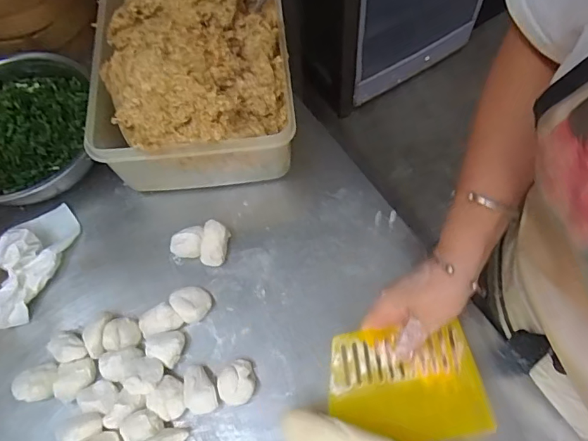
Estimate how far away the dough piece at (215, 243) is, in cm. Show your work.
Endpoints: (217, 221), (210, 266)
Physical size ≈ 5.1 cm
Apparent size = sqrt((217 - 210)^2 + (266 - 221)^2) = 46 px
Focal length ≈ 460 px
Distance = focal length * physical size / apparent size = 460 * 5.1 / 46 = 51.0 cm
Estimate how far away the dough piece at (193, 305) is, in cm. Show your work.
Endpoints: (168, 303), (213, 303)
Physical size ≈ 4.7 cm
Apparent size = 213 - 168 = 45 px
Distance = focal length * physical size / apparent size = 460 * 4.7 / 45 = 48.0 cm
